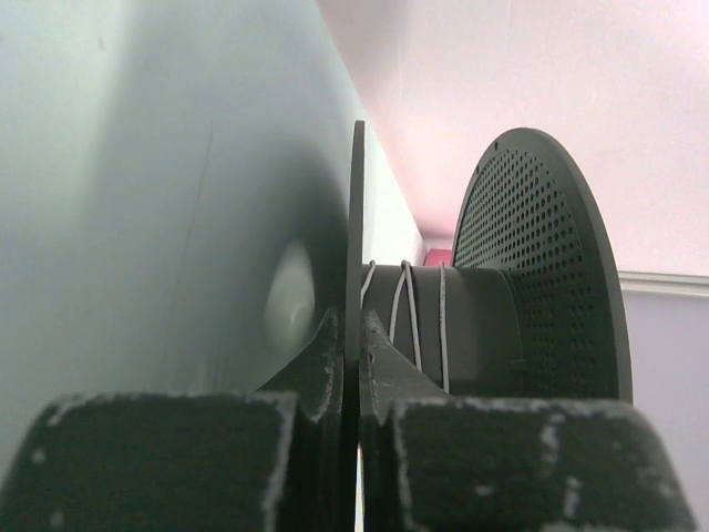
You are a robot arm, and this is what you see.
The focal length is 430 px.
Question: Is the separation between the spot at (403,394) and the camera under 5.6 inches? Return a boolean.
Answer: true

Question: For this image, determine the depth of the spot at (593,93). In inches, please.
Answer: Somewhere near 10.5 inches.

Question: How far does the spot at (371,72) sit from the spot at (474,310) (inches)?
Answer: Somewhere around 6.9 inches.

Question: Estimate how far from the lens the spot at (371,72) is. In inches, please.
Answer: Close to 10.6 inches.

Question: Estimate depth: the spot at (474,310). In inches, please.
Answer: 6.8 inches, roughly.

Question: Measure the straight-line distance from the spot at (503,222) to the spot at (403,394). In inches, please.
Answer: approx 4.7 inches

Question: Is it the spot at (402,216) or the spot at (503,222) that's closer to the camera?
Answer: It looks like the spot at (503,222) is nearer.

Question: Estimate the true distance between the spot at (593,93) and the spot at (519,426). In inches, please.
Answer: Roughly 11.6 inches.

